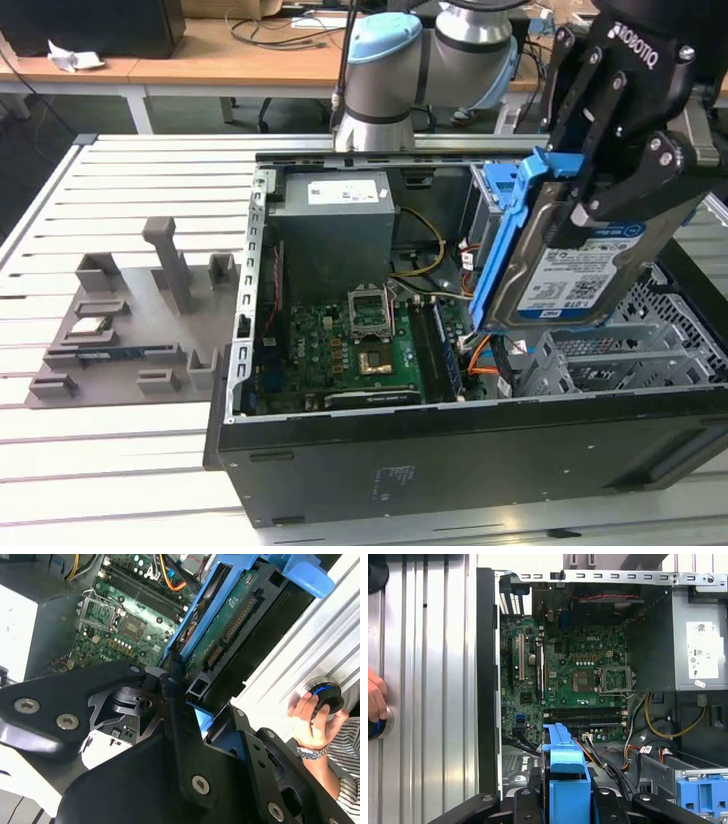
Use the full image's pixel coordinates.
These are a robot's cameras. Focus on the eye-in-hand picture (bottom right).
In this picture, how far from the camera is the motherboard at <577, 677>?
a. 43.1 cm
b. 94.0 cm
a

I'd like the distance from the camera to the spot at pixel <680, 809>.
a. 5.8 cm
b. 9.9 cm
b

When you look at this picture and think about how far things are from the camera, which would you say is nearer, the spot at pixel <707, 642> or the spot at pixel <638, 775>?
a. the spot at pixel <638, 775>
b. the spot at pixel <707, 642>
b

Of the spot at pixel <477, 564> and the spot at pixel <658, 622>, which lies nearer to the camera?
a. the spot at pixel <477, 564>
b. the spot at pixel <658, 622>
b

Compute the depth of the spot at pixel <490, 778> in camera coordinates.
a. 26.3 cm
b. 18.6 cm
a

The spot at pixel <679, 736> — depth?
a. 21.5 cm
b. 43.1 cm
b

